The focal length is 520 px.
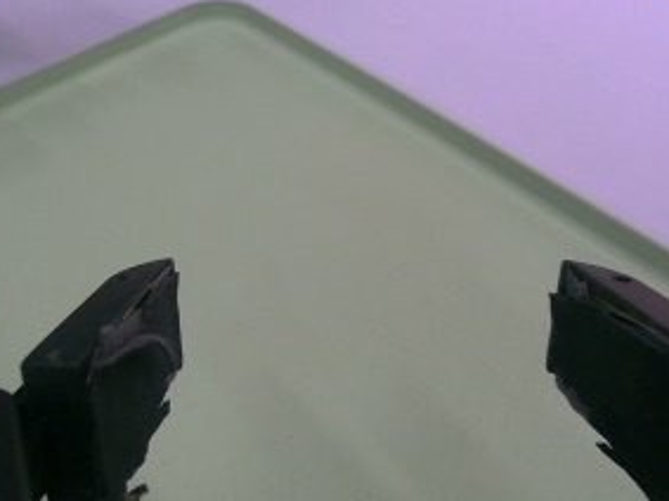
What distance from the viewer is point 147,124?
27.9 centimetres

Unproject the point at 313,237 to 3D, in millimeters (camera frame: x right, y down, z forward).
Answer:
(-10, -6, 233)

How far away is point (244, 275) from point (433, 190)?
10.0 centimetres

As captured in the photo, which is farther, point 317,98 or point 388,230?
point 317,98

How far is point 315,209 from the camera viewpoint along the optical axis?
0.244 metres

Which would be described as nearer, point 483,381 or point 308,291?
point 483,381

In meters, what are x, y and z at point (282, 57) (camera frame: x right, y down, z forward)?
(-0.032, -0.118, 0.315)

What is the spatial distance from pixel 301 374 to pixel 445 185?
0.388ft

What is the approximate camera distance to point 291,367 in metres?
0.196

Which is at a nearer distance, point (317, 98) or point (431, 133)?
point (431, 133)

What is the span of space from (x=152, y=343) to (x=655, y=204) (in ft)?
0.819

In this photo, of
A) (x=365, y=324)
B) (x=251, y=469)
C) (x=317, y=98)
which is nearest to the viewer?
(x=251, y=469)

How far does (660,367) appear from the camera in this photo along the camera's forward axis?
0.238 ft

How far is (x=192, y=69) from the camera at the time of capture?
30.9cm

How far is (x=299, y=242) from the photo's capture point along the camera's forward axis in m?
0.232

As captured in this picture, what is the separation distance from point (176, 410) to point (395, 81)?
0.220 metres

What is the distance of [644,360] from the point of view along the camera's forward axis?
75mm

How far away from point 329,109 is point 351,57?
0.178ft

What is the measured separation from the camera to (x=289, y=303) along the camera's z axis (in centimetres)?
21.2

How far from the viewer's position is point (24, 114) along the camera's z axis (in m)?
0.284

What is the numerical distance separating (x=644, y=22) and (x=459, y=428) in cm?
31.0

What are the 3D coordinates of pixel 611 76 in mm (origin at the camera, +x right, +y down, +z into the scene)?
(163, -102, 307)

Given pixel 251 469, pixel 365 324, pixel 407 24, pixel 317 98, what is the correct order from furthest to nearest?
pixel 407 24, pixel 317 98, pixel 365 324, pixel 251 469
